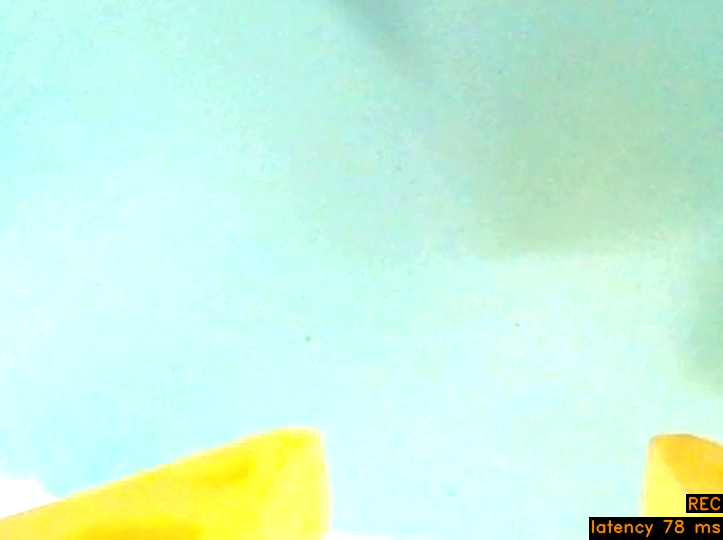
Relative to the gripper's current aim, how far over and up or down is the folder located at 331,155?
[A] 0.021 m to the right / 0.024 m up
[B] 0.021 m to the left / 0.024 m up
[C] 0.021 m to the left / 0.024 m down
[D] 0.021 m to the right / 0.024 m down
B
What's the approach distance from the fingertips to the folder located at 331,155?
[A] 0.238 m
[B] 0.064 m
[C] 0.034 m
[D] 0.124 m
C
